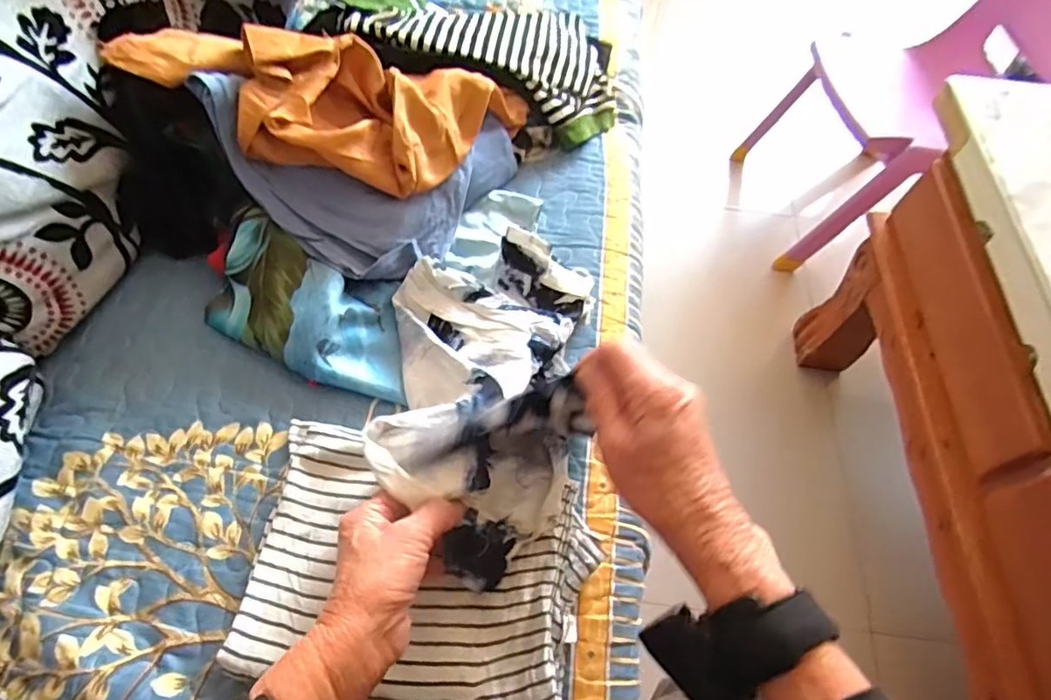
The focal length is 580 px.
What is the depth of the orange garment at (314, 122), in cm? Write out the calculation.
Edge pixels: (111, 40), (512, 145)
Actual span ≈ 38.4 cm
Span in the image = √((512 - 111)² + (145 - 40)²) = 415 px
Distance from the camera = focal length × actual span / span in the image = 580 × 38.4 / 415 = 53.7 cm
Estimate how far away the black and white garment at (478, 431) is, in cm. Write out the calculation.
Edge pixels: (517, 226), (448, 570)
Actual span ≈ 28.6 cm
Span in the image = √((517 - 448)² + (570 - 226)²) = 351 px
Distance from the camera = focal length × actual span / span in the image = 580 × 28.6 / 351 = 47.3 cm
